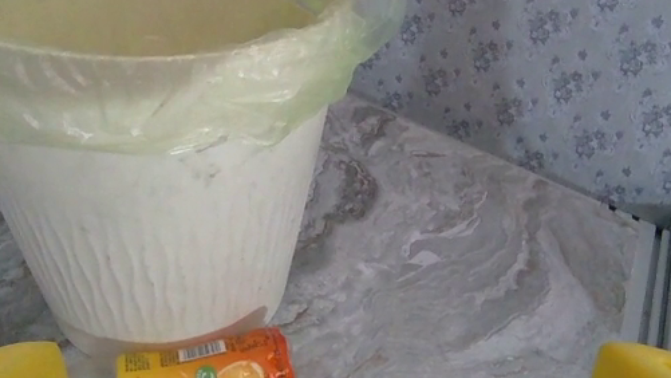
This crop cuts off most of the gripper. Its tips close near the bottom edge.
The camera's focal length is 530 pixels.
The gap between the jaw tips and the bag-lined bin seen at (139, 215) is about 22.5 cm.
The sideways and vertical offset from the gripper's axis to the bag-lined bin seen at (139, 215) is 10.4 cm to the left and 7.5 cm down.
